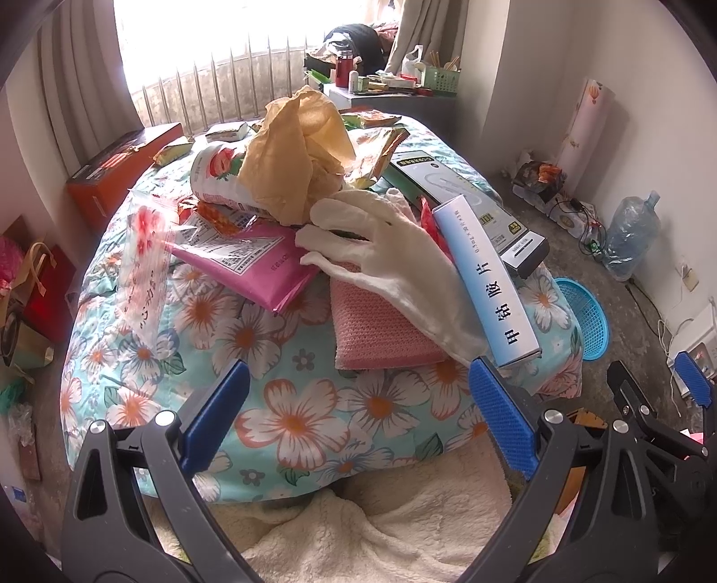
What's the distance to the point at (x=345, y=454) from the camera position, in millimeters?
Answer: 166 millimeters
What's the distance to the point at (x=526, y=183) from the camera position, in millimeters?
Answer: 1121 millimeters
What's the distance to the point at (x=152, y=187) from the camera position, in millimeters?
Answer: 333 millimeters
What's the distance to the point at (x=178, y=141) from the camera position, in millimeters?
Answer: 401 millimeters
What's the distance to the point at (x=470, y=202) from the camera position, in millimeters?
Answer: 281 millimeters
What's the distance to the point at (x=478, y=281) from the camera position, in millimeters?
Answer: 176 millimeters
